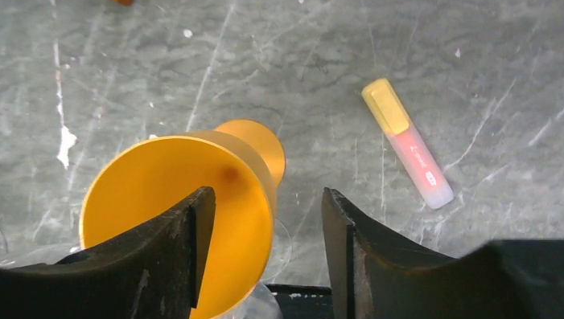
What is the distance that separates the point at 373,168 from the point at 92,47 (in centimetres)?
26.2

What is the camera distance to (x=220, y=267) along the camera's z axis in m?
0.170

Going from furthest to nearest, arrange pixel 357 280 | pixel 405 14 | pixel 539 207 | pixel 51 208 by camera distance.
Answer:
pixel 51 208 > pixel 539 207 > pixel 405 14 > pixel 357 280

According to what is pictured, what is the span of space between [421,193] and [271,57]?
170 millimetres

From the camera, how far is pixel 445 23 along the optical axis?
0.276m

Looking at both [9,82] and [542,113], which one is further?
[9,82]

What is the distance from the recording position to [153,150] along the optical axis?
15.2 centimetres

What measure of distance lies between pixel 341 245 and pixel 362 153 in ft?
0.645

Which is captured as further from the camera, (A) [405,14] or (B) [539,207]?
(B) [539,207]

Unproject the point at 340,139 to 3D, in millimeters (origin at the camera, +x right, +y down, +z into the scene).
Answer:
(50, -17, 297)

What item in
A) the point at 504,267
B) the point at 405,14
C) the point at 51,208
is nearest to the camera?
the point at 504,267

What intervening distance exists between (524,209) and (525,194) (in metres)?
0.014

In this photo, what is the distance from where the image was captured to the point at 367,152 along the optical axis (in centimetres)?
29.8

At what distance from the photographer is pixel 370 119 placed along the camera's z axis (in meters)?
0.293

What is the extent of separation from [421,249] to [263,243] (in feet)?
0.262

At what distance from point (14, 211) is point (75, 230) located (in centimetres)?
6.1

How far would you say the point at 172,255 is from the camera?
0.097 m

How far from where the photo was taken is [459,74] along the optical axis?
0.282 meters

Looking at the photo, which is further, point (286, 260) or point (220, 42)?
point (286, 260)

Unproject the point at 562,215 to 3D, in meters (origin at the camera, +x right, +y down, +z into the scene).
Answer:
(0.241, 0.048, 0.298)

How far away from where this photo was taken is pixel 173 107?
0.301 m

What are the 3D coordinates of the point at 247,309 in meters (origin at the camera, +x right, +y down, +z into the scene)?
(-0.032, 0.137, 0.319)

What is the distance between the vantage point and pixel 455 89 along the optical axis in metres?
0.285
